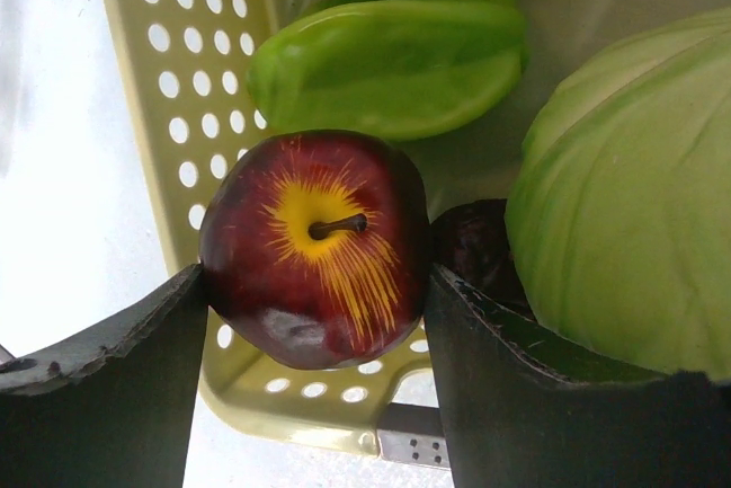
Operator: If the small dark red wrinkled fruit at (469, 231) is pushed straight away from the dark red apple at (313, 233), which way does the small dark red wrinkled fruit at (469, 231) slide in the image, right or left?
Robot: Right
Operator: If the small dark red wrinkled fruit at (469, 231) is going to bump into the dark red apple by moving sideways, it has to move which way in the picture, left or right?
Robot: Left
